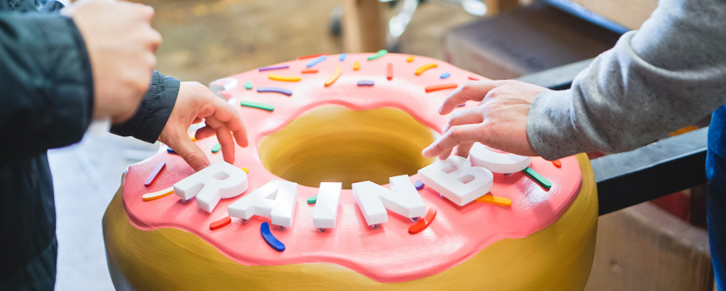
The photo places the point at (253, 239) at a depth of 934 millimetres.
The distance from the camera to the point at (694, 84) is 806 millimetres.
Relative to the camera, the point at (499, 125) sits at a depth of 925 millimetres.
The camera is separated from the foam letter @ (212, 184) by 999 millimetres.
The point at (409, 215) appears at a camera distance of 943 millimetres.
distance from the foam letter @ (212, 184) to the point at (499, 125) is roughly 389 millimetres
